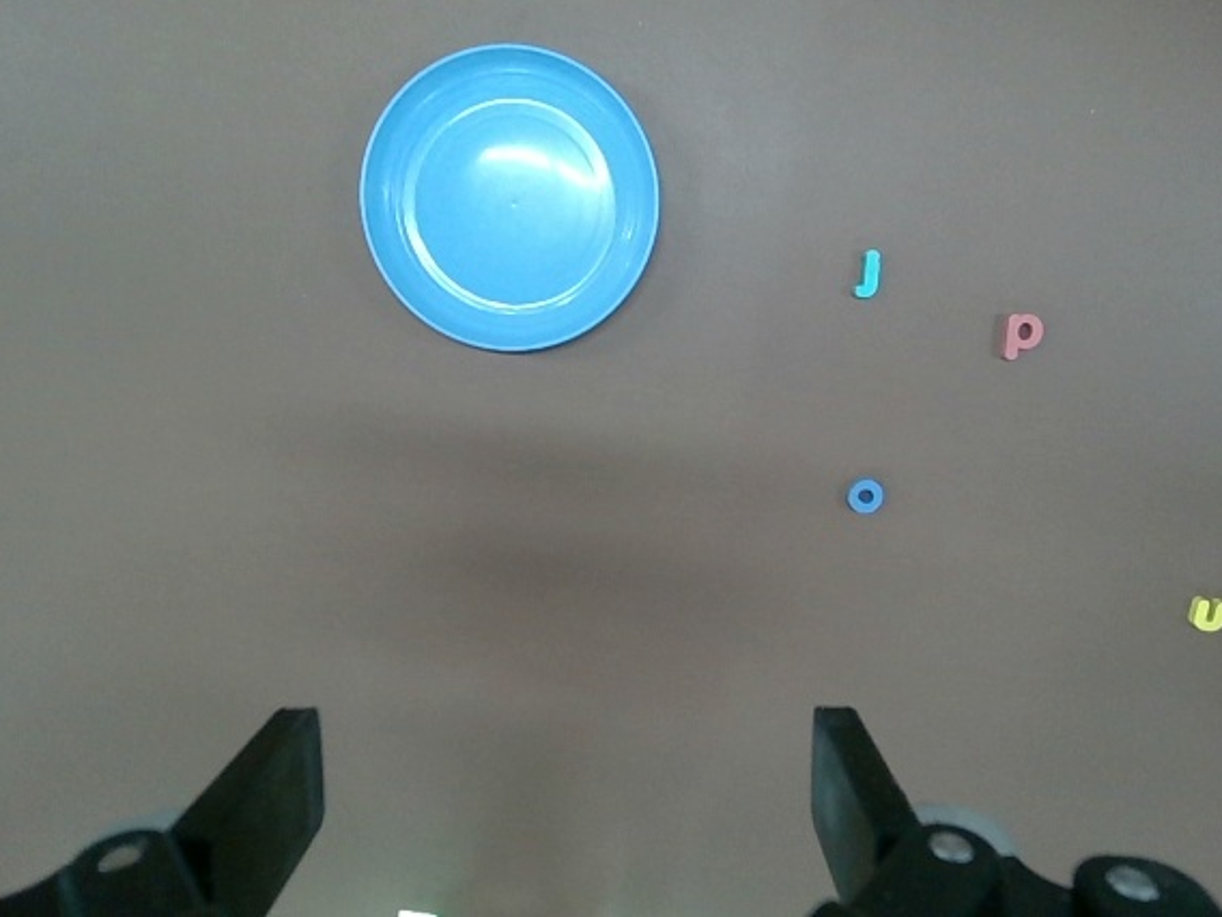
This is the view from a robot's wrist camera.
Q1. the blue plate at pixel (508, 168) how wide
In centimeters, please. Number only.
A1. 20

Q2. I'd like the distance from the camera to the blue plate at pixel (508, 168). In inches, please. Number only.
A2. 22

